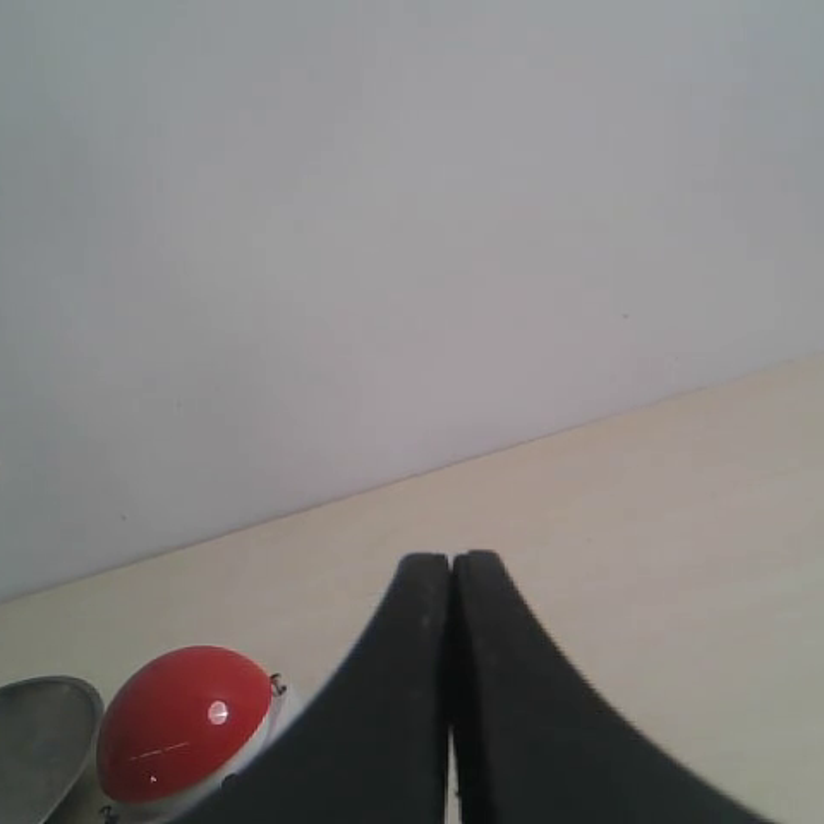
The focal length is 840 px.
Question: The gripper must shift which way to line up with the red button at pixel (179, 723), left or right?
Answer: Left

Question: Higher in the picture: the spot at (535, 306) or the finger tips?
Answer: The spot at (535, 306)

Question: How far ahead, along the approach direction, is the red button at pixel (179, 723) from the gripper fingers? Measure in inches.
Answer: 9 inches

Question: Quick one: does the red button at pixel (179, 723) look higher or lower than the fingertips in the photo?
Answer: Lower

